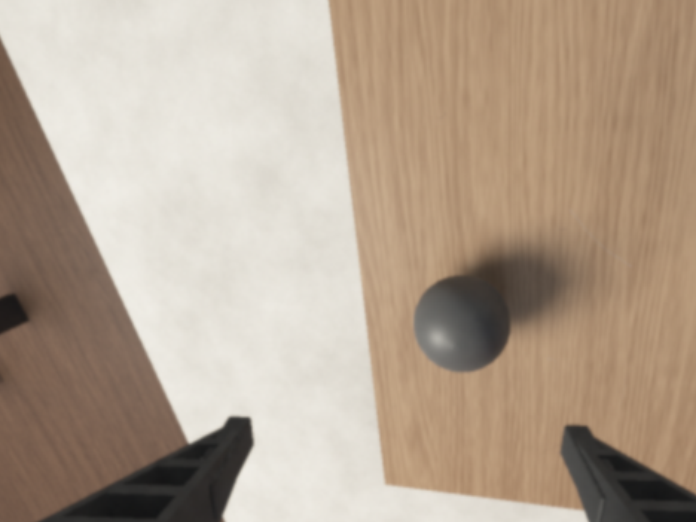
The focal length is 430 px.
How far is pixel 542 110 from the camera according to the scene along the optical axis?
0.731ft

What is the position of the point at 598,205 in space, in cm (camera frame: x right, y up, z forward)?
(14.0, 3.1, 22.8)

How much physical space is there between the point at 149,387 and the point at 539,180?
147.8 cm

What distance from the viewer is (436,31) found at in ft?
0.751

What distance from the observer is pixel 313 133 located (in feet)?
0.889

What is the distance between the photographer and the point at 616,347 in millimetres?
250

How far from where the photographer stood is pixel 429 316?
9.15 inches

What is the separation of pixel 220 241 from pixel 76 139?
0.123 m

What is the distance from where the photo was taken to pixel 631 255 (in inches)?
9.06

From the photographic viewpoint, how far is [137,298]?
0.366 meters

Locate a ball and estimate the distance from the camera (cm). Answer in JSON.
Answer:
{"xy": [461, 323], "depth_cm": 22.1}

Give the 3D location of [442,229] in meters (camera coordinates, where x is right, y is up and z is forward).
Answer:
(0.059, 0.019, 0.263)

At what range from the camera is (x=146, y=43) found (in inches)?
11.37
